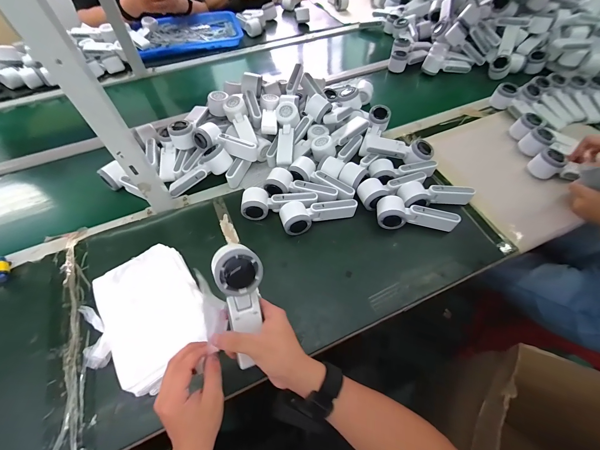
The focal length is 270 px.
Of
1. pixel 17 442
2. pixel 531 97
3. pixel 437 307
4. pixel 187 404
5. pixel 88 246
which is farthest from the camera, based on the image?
pixel 437 307

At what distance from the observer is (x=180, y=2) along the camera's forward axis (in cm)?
114.2

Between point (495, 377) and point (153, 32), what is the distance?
1615mm

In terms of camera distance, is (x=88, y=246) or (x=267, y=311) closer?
(x=267, y=311)

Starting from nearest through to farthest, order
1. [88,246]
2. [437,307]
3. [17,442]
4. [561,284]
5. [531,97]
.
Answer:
[17,442] → [88,246] → [561,284] → [531,97] → [437,307]

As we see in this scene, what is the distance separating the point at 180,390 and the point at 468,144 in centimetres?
86.2

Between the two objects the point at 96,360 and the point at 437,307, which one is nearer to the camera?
the point at 96,360

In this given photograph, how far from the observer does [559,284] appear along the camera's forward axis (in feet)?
2.147

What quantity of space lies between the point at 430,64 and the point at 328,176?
25.44 inches

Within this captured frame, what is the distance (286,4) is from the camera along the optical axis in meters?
1.309

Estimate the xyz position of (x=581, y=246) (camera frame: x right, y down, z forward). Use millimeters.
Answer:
(692, 52, 674)

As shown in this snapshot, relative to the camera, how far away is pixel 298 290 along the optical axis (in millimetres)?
519

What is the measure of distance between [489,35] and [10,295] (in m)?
1.448

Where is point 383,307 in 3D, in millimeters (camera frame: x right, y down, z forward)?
(156, 154, 512)

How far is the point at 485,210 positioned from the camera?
0.695 metres

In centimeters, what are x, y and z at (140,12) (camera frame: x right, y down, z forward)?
(-62.7, -83.4, 107.6)

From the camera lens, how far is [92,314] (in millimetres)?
451

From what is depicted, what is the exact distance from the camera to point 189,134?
0.675 meters

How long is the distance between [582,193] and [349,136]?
1.712ft

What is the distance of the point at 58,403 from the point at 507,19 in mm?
1487

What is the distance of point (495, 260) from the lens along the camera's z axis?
55.9cm

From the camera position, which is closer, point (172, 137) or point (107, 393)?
point (107, 393)

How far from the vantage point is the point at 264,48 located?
1.125m
